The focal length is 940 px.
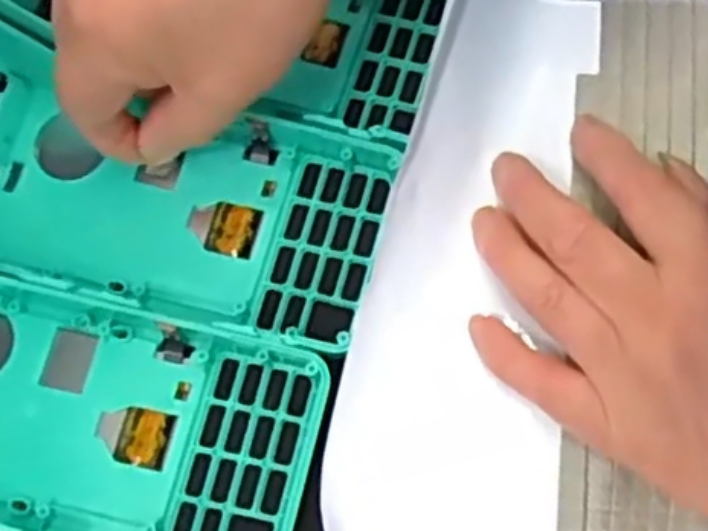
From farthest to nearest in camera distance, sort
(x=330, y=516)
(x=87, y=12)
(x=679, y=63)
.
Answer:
(x=679, y=63)
(x=330, y=516)
(x=87, y=12)

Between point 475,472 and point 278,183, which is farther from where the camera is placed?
point 278,183

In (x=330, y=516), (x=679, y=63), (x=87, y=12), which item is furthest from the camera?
(x=679, y=63)

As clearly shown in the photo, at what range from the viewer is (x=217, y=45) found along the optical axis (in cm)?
27.1

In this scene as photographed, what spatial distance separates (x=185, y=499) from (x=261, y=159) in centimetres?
11.9

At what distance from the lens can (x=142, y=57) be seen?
26.9 cm

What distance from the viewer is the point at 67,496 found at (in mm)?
306

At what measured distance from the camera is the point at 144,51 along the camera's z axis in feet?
0.88

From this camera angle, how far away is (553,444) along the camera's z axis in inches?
11.58

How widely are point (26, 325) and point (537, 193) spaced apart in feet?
0.58

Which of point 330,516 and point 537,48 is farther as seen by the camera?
point 537,48

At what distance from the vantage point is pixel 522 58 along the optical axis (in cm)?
33.3

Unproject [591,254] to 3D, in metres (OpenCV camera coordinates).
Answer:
(0.073, -0.004, 0.284)

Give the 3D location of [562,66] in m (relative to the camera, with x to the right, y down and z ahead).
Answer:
(0.075, -0.072, 0.334)

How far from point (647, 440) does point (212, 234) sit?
16.0 cm

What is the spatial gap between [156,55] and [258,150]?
0.07m

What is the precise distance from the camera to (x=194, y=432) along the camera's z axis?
310mm

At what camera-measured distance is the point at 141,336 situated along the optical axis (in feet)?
1.04

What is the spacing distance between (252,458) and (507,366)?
88mm

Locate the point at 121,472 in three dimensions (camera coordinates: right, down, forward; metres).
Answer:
(-0.075, 0.067, 0.307)

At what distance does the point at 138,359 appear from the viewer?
1.042ft
